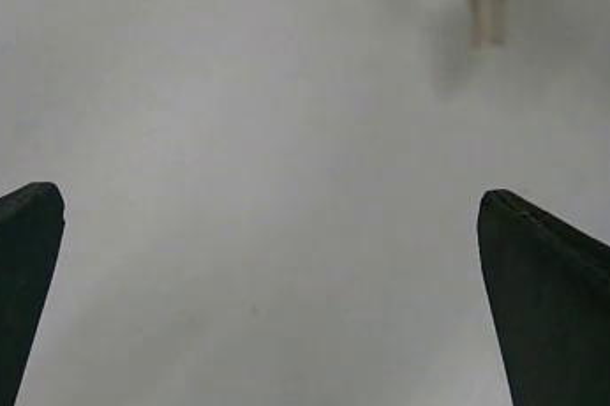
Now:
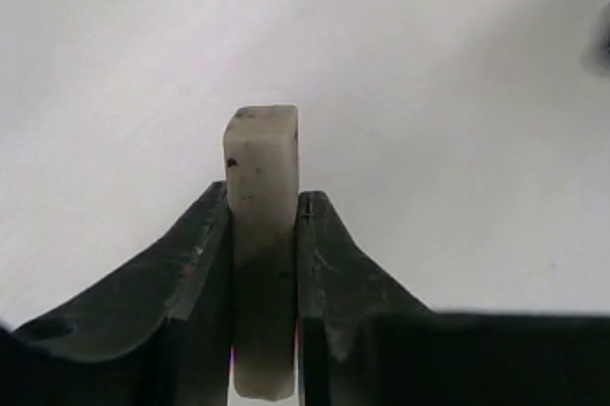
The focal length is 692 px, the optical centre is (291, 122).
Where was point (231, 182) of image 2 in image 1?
moved
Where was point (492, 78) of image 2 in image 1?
[462, 33]
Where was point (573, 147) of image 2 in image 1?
[533, 95]
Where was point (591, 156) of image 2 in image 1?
[548, 104]
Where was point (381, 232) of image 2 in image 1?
[375, 146]
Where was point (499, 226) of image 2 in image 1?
[474, 153]
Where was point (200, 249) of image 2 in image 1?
on the gripper
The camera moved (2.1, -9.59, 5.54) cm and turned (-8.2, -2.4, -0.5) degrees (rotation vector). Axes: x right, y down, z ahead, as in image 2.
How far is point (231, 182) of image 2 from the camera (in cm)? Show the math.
Same point in image 1: it moved, so can't triangulate
Estimated depth ≈ 11.9 cm
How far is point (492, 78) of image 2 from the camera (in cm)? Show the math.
Same point in image 1: (462, 33)
Lens distortion: small
Without the rotation = (462, 33) rotated by (8.2, 2.4, 0.5) degrees = (500, -70)
Disparity in y = -70 - 78 = -148 px
Pixels from centre = -70 - 122 = -192 px
Depth = (focal length * move down - pixels from centre * move ahead) / disparity = (692 * (-9.59) - (-192) * 5.54) / (-148) = (-6636.28 - (-1063.68)) / (-148) = -5572.6 / (-148) = 37.7 cm
